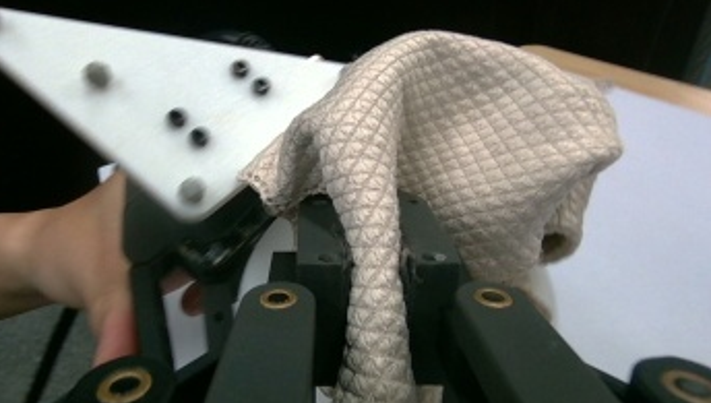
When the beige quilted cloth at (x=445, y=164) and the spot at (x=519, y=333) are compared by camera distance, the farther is the beige quilted cloth at (x=445, y=164).
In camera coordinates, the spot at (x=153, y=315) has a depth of 13.3 cm.
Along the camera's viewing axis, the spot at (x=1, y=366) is 103.8 cm out.
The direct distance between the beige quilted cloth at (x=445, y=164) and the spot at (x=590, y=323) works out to 19.9 cm.
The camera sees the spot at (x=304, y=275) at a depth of 7.6 cm.
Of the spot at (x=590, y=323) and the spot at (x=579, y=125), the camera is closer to the spot at (x=579, y=125).
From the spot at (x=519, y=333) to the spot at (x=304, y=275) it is 3.4 cm.
